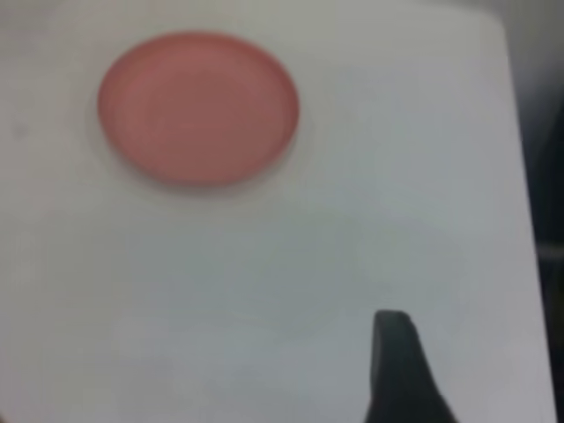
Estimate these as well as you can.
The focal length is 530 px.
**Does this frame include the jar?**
no

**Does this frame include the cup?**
no

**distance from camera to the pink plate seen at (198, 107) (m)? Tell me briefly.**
Looks like 0.566m.

